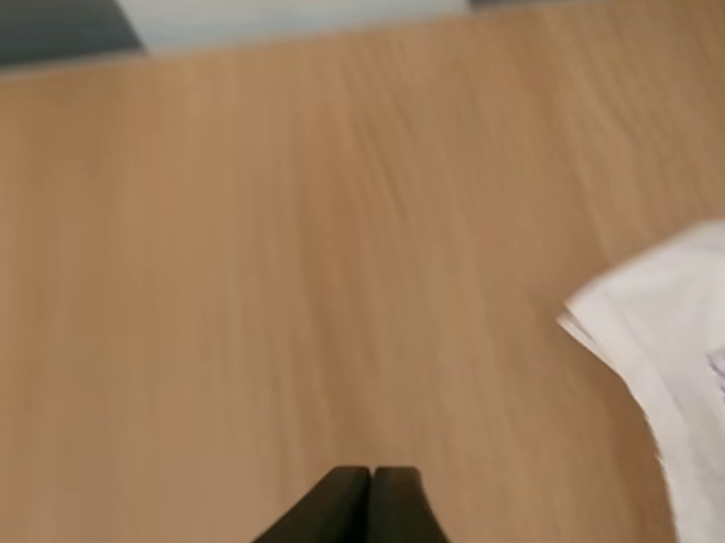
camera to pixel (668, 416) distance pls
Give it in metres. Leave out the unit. 0.204
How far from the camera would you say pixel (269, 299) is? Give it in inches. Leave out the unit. 11.3
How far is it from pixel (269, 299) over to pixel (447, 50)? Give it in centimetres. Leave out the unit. 14.3
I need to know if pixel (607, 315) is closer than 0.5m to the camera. yes
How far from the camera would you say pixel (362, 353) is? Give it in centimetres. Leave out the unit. 27.1
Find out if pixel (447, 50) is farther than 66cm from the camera no
